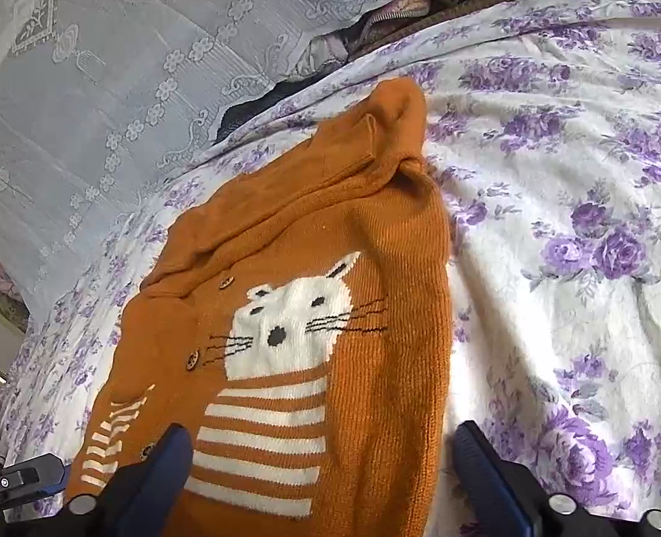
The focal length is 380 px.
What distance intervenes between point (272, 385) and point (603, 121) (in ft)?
0.691

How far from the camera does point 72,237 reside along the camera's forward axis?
0.844 meters

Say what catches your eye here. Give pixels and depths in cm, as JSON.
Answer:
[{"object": "cardigan", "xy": [371, 253], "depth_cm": 17.4}]

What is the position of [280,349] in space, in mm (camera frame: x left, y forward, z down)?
(21, 160, 35)

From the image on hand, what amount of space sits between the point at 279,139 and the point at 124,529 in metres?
0.429

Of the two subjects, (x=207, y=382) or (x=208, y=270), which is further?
(x=208, y=270)

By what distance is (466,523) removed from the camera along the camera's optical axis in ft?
0.284

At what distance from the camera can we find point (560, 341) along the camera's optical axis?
100 mm

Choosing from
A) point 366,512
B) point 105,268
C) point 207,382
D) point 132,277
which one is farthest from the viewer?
point 105,268

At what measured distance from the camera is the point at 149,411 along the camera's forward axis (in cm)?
18.9

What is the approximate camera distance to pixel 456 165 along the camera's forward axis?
0.211m

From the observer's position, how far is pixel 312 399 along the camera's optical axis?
0.132 meters

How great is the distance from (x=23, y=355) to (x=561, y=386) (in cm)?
120.9

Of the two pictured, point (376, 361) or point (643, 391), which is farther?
point (376, 361)

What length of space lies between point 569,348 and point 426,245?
0.073m

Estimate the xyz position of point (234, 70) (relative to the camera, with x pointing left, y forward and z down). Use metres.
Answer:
(0.172, 0.621, -0.374)

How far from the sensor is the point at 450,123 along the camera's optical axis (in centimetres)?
25.6

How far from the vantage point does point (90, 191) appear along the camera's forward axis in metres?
0.782
